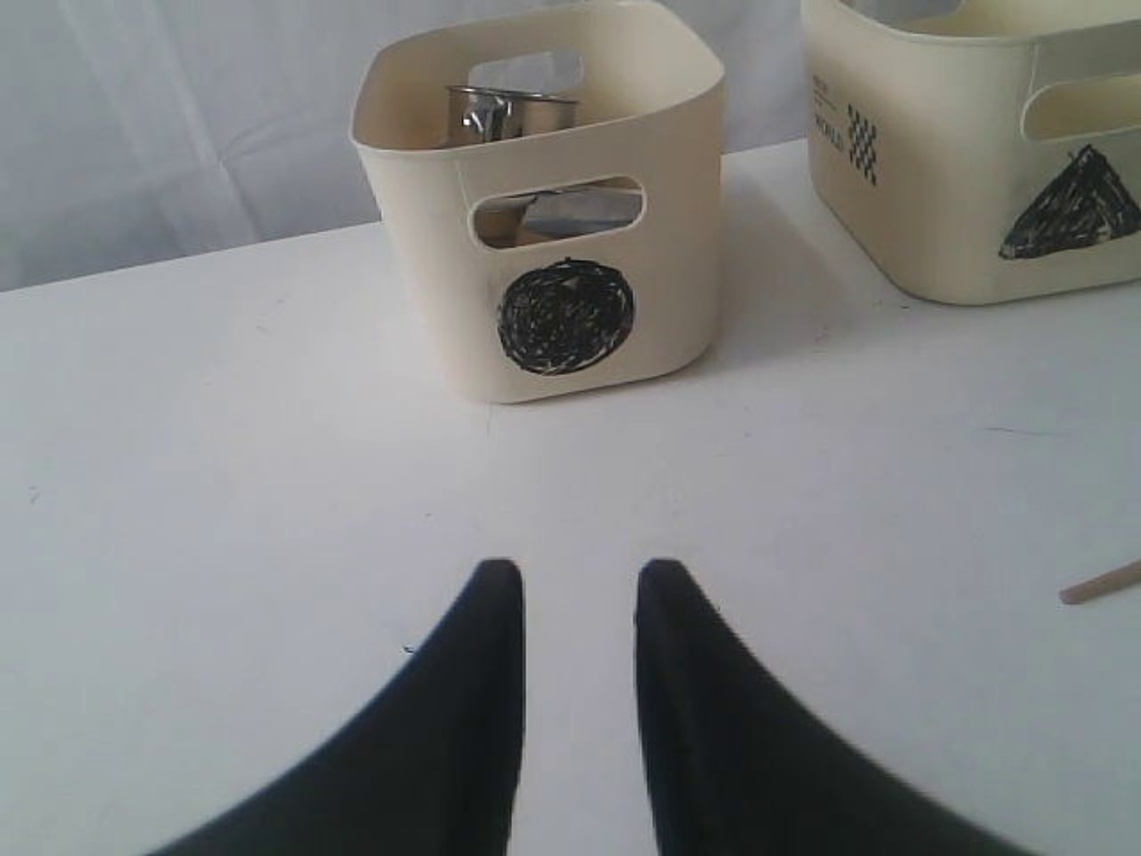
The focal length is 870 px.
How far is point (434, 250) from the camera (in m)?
0.404
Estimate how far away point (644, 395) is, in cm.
46.7
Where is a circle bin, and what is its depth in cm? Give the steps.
Position in the image: (430, 252)
Endpoints: (391, 235), (718, 169)
Size in the image = sqrt((718 - 391)^2 + (235 - 169)^2) = 334 px
Actual size ≈ 15.5 cm
Depth = focal length * actual size / size in the image = 870 * 15.5 / 334 = 40.4 cm
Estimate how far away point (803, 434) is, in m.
0.421
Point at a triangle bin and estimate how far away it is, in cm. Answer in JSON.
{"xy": [926, 179], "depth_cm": 45.0}
